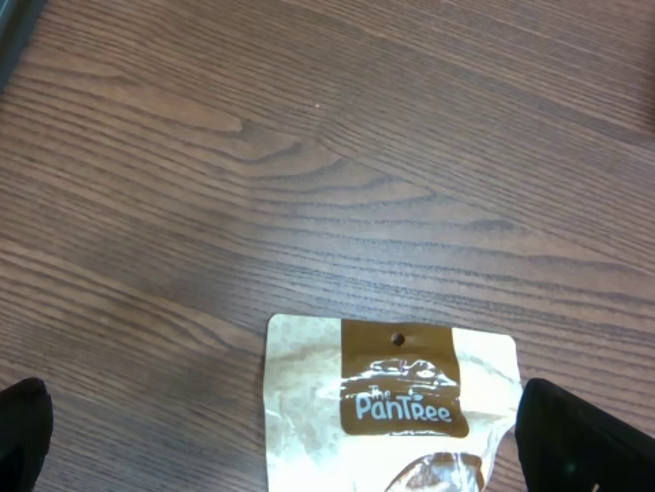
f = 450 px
Prompt: How far away is the brown pouch from the hand's fingertips?
Response: 0.171 m

